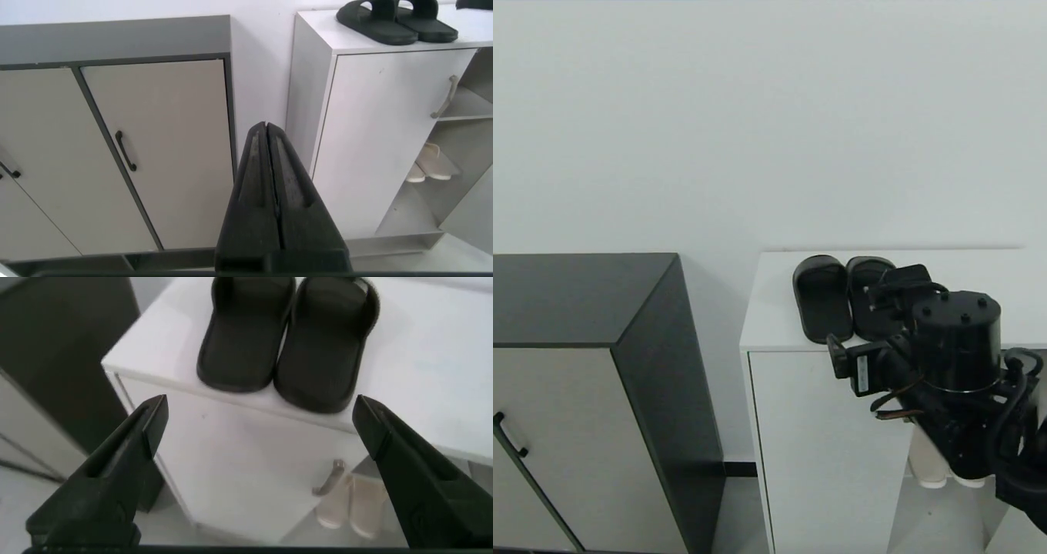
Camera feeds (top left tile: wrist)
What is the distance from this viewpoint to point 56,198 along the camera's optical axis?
57.6cm

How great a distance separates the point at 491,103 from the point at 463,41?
32.7 centimetres

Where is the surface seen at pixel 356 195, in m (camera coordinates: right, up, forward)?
(0.294, -0.141, 0.663)

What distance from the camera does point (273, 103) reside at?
0.771m

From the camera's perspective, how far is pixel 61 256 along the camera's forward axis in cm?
71.7

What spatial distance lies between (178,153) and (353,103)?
359 mm

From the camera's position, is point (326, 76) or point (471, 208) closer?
point (326, 76)

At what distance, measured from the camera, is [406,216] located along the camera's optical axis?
0.777 metres

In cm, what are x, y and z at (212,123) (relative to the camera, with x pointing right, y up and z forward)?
(-6.2, 3.6, 48.5)

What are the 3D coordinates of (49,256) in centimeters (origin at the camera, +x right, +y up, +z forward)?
(-55.8, -32.6, 71.4)

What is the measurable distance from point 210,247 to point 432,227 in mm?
677

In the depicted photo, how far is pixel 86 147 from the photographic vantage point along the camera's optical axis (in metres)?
0.497

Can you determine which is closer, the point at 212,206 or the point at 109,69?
the point at 109,69

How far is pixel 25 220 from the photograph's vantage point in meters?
0.616

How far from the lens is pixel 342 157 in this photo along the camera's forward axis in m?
0.573

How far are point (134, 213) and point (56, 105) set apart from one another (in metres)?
0.306

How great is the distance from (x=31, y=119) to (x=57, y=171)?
12.9 cm

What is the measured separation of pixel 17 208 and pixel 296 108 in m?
0.720

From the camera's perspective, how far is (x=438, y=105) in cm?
50.7

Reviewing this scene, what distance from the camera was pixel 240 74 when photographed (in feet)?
2.318

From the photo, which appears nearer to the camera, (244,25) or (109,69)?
(109,69)
